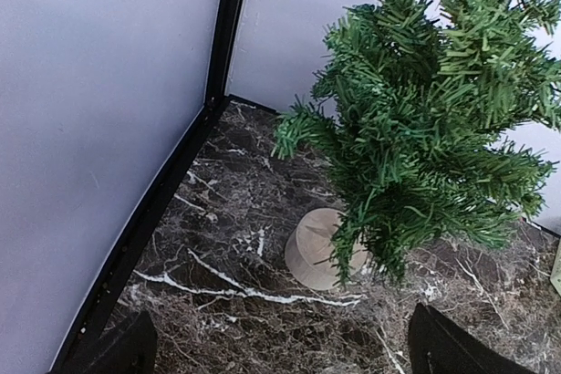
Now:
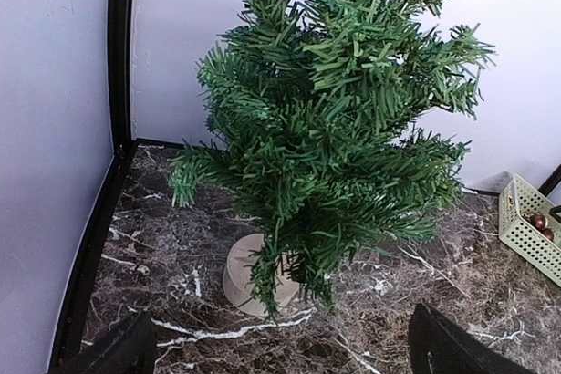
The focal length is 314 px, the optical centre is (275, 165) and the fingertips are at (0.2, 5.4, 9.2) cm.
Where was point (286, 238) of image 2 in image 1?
[373, 211]
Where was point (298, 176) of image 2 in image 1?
[404, 151]
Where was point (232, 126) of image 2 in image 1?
[353, 90]
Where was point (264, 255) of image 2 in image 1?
[353, 220]
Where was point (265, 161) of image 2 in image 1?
[380, 128]
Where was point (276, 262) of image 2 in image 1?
[358, 231]
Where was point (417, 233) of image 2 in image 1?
[489, 239]
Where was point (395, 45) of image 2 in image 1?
[515, 50]
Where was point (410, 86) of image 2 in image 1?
[517, 95]
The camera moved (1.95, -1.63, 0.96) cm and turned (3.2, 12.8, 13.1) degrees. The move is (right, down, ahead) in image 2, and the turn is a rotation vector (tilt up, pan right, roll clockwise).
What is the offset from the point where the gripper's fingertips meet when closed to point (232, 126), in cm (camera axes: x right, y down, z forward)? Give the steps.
Match in image 1: (353, 90)
Lens distortion: too large to triangulate
Depth by eye ≈ 18.5 cm
Right of the camera = (x − centre x) × depth / focal length = (232 − 275) × 18.5 / 314 = -2.5 cm
Down from the camera = (y − centre y) × depth / focal length = (126 − 165) × 18.5 / 314 = -2.3 cm
Offset = (right, down, depth) − fingertips = (-2.5, -2.3, 18.5) − (0.2, 5.4, 9.2) = (-2.7, -7.7, 9.3) cm
Would closing now pinch that exact spot? no
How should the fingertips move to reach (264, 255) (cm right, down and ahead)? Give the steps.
Match in image 1: (353, 220)
Lens distortion: too large to triangulate
Depth by eye ≈ 18.9 cm
Right of the camera ≈ -0.7 cm
Down from the camera ≈ 5.6 cm
Offset = (right, down, depth) − fingertips = (-0.7, 5.6, 18.9) − (0.2, 5.4, 9.2) = (-0.9, 0.2, 9.7) cm
Would closing now pinch that exact spot? no
